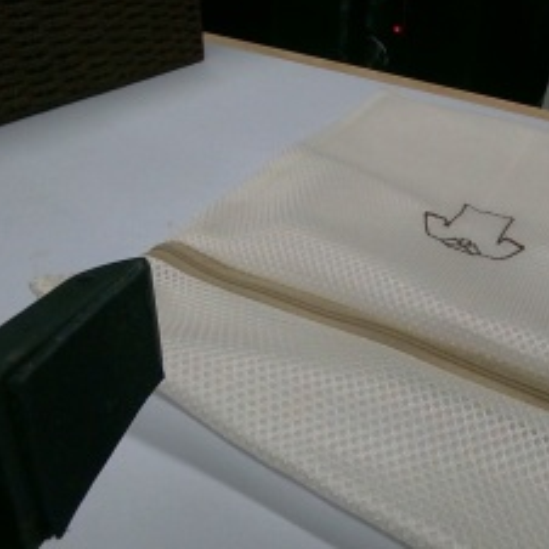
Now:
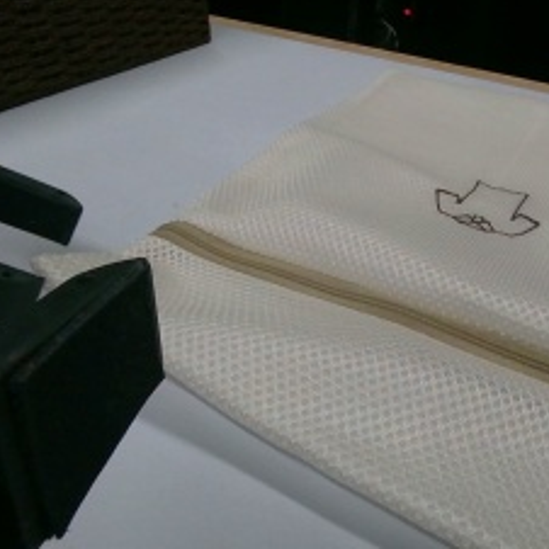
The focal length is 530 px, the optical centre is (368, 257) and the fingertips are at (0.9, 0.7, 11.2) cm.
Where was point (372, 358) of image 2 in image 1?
[363, 380]
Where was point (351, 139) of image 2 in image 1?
[342, 161]
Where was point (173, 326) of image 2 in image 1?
[169, 348]
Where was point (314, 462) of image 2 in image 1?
[306, 482]
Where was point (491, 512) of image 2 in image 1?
[476, 531]
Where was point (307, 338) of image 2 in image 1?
[300, 360]
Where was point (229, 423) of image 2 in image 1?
[222, 443]
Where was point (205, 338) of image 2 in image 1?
[200, 360]
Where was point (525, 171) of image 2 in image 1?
[511, 194]
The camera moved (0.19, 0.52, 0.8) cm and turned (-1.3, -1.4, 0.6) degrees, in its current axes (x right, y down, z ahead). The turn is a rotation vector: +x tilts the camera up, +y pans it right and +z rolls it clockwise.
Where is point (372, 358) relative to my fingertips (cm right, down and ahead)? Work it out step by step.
Same point in image 1: (363, 380)
Lens distortion: small
Without the rotation = (363, 380) rotated by (1.3, 1.4, -0.6) degrees = (377, 367)
Disparity in y = 367 - 358 = 9 px, too small to triangulate
Depth by eye: about 20.6 cm
Right of the camera = (x - centre x) * depth / focal length = (372 - 368) * 20.6 / 530 = 0.2 cm
Down from the camera = (y - centre y) * depth / focal length = (358 - 257) * 20.6 / 530 = 3.9 cm
Offset = (right, down, depth) - fingertips = (0.2, 3.9, 20.6) - (0.9, 0.7, 11.2) = (-0.7, 3.2, 9.4) cm
Between the fingers? no
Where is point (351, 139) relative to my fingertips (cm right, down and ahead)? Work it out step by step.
Same point in image 1: (342, 161)
Lens distortion: small
Without the rotation = (342, 161) rotated by (1.3, 1.4, -0.6) degrees = (354, 149)
Disparity in y = 149 - 139 = 10 px
Pixels from centre = 149 - 257 = -108 px
Depth = (focal length * move down - pixels from centre * move ahead) / disparity = (530 * 0.52 - (-108) * 0.8) / 10 = (275.6 - (-86.4)) / 10 = 362 / 10 = 36.2 cm
Right of the camera = (x - centre x) * depth / focal length = (351 - 368) * 36.2 / 530 = -1.2 cm
Down from the camera = (y - centre y) * depth / focal length = (139 - 257) * 36.2 / 530 = -8.1 cm
Offset = (right, down, depth) - fingertips = (-1.2, -8.1, 36.2) - (0.9, 0.7, 11.2) = (-2.1, -8.8, 25.0) cm
Between the fingers? no
